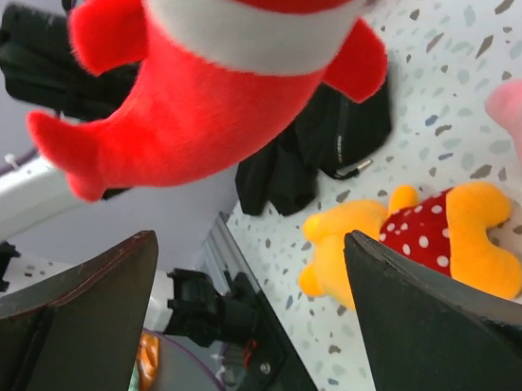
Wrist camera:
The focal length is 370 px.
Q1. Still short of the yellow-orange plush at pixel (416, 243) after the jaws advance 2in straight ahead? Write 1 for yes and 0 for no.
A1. 1

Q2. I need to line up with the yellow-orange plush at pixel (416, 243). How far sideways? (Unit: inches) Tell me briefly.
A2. 5.3in right, approximately.

